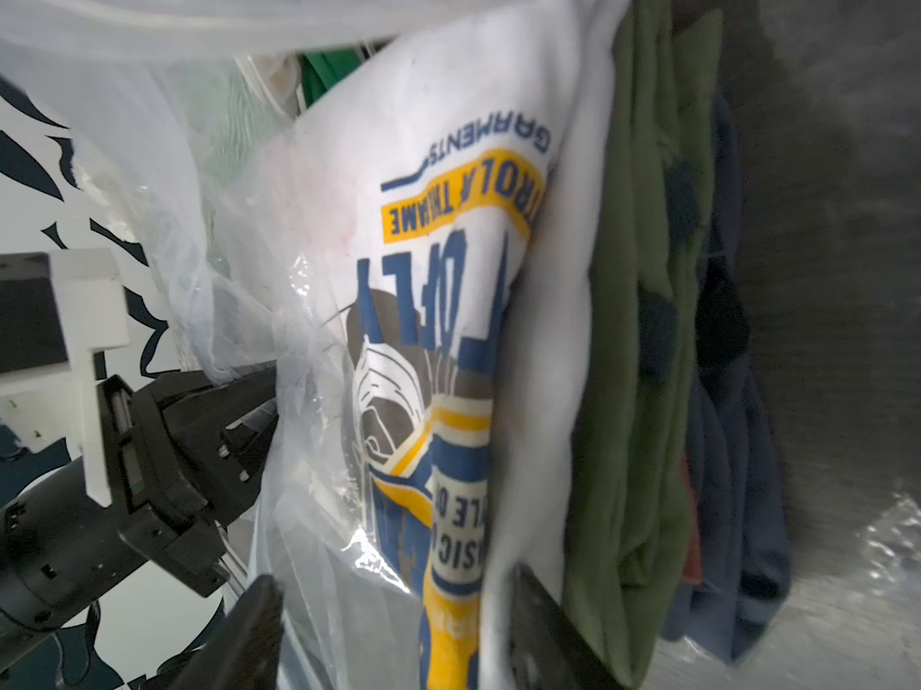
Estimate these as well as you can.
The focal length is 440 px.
**In the gripper's frame of reference, is the white shirt at (x=477, y=253) up or down from the jaws' axis, and how much? A rough figure will do. Tell me briefly.**
Looks like 62 mm up.

**Report the depth value at the white shirt at (x=477, y=253). A rough figure will do. Tell me briefly.**
Looks like 91 mm.

**How much do the fingers need to go left or right to get in line with the white shirt at (x=477, y=253)? A rough figure will do. Tell me briefly.**
From here, 13 mm right.

